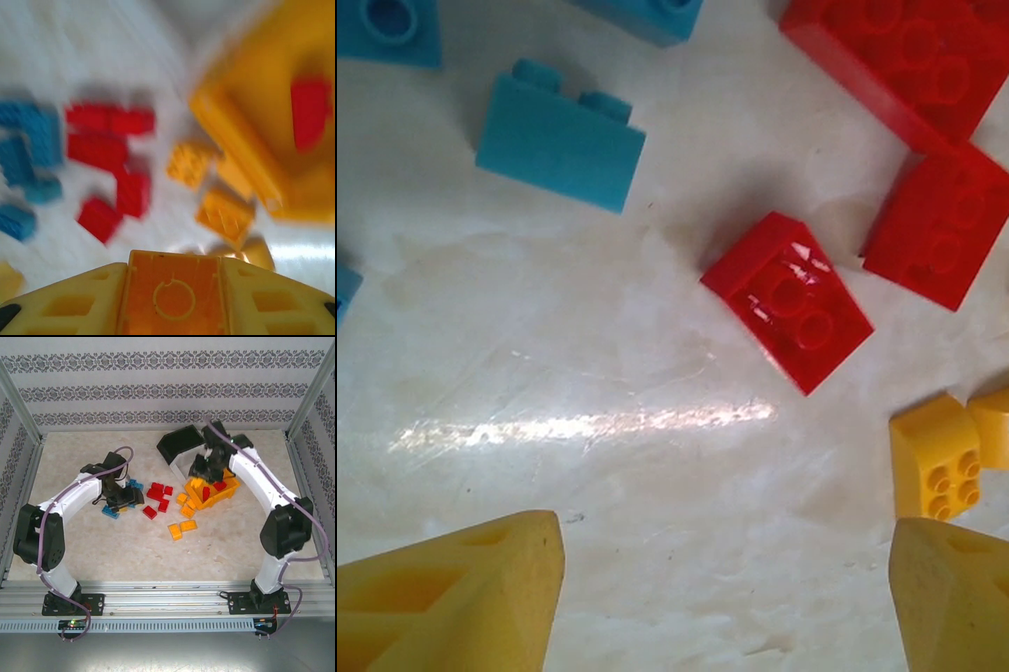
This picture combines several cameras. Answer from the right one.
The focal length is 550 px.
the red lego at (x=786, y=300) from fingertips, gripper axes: 17 mm right, 11 mm up, 84 mm forward.
